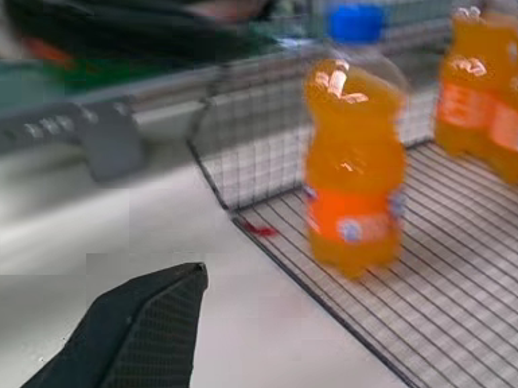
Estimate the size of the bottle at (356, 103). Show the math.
Real span ≈ 16.6 cm
Edge pixels: (356, 4), (356, 276)
Apparent span = 276 − 4 = 272 px
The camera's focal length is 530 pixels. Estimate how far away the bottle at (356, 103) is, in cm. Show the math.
Depth = focal length × real span ÷ apparent span = 530 × 16.6 ÷ 272 = 32.3 cm
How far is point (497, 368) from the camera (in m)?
0.298
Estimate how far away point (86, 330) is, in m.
0.069
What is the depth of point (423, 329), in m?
0.319
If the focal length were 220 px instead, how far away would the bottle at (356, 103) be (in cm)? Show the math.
Depth = focal length × real span ÷ apparent span = 220 × 16.6 ÷ 272 = 13.4 cm
